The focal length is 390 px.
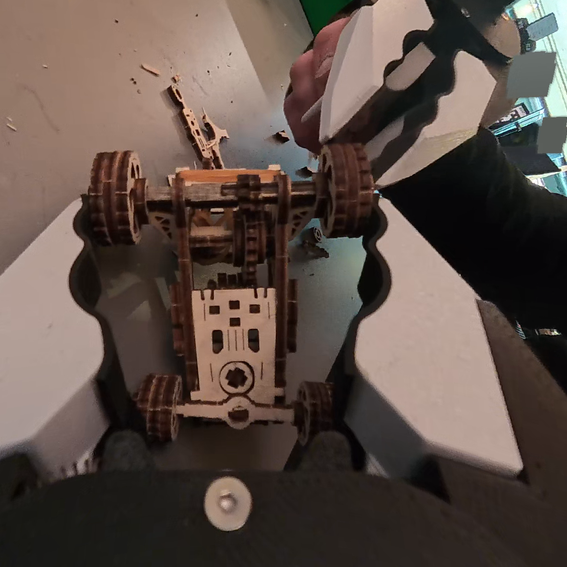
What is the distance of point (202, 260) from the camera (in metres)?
0.144

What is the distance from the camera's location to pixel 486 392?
0.246ft

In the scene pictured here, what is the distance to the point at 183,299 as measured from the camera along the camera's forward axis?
136mm

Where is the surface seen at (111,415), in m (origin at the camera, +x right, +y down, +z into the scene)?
(-0.034, 0.025, 0.076)

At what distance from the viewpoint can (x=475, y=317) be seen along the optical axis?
89 mm

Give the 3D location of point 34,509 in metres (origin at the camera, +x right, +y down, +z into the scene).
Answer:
(-0.032, 0.028, 0.049)

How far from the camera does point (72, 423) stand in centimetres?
6.4

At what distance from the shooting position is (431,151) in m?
0.147

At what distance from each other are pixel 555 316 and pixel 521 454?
1.237 ft

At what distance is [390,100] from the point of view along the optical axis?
0.204m

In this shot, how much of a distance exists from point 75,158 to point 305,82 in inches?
5.69

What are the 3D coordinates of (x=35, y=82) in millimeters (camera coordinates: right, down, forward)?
(-95, -77, 128)

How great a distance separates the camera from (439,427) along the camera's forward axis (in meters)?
0.069

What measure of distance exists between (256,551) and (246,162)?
22.7 cm

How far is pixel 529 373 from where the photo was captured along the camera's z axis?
0.080 metres
